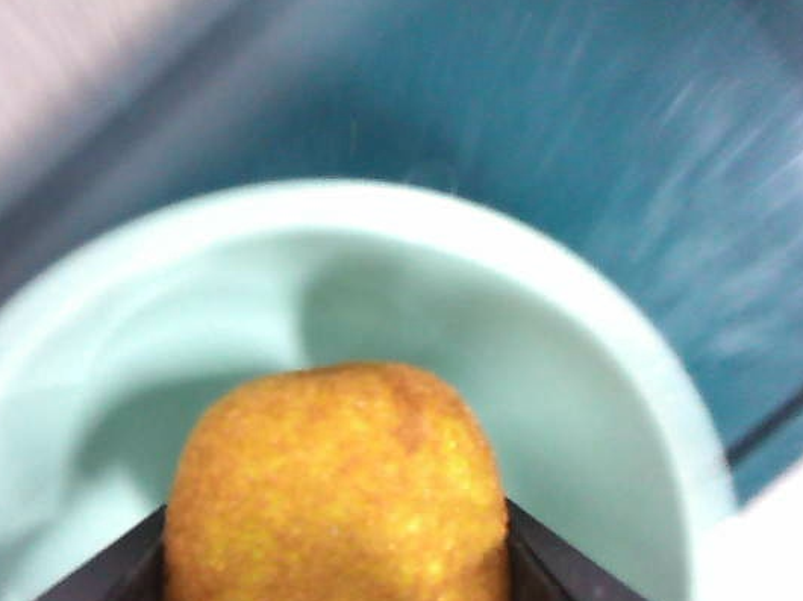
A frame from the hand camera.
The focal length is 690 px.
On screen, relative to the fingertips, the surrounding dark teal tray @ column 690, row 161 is higher.
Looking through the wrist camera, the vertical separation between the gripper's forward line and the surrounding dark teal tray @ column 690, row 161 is 2 inches up.
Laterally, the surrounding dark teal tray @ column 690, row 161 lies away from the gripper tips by 3 inches right.
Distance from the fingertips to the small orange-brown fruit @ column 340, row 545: 1 inch.
